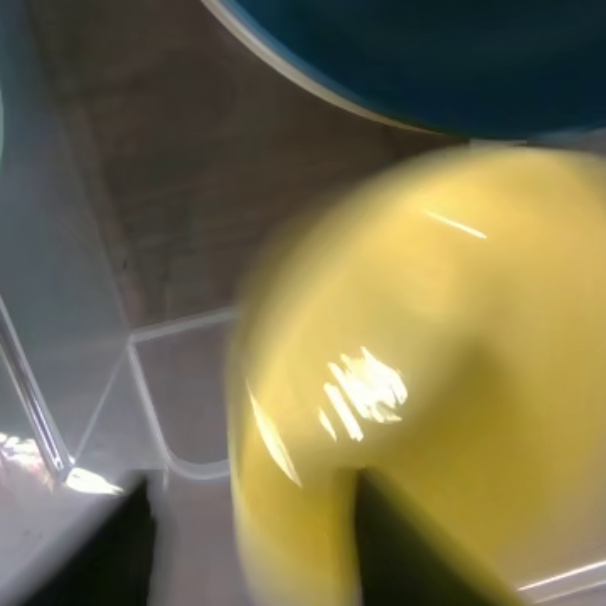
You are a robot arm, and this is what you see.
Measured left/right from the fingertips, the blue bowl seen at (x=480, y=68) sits 0.067 meters right.
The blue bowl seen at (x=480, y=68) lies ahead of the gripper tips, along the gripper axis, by 0.108 meters.
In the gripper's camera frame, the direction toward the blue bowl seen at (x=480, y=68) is up.
